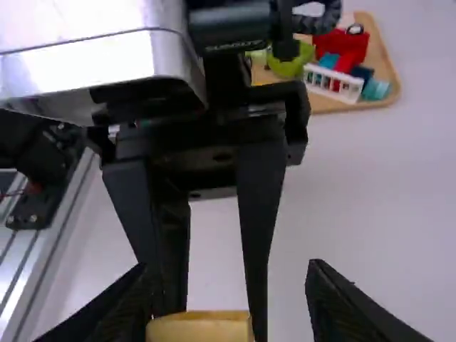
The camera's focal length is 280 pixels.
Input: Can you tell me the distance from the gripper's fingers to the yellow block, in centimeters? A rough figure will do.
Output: 2
